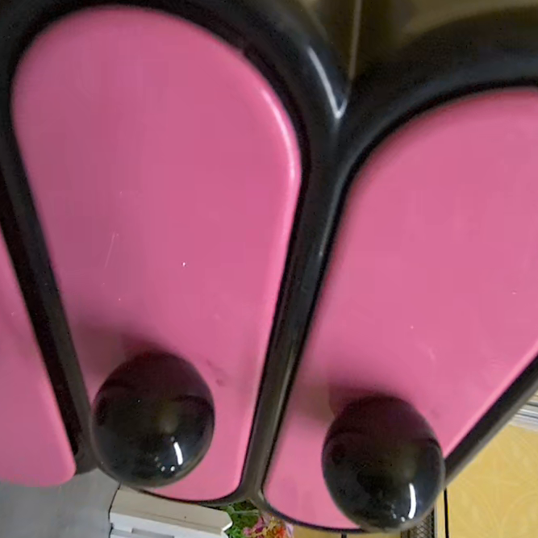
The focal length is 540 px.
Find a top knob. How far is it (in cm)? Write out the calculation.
Pixel: (381, 463)
Edges: (326, 484), (438, 442)
Size in pixels = √((438 − 326)² + (484 − 442)²) = 120 px
Real size ≈ 2.9 cm
Depth = focal length × real size ÷ size in pixels = 540 × 2.9 ÷ 120 = 13.1 cm
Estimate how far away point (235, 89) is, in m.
0.078
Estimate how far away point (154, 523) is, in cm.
54.2
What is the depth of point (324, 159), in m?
0.085
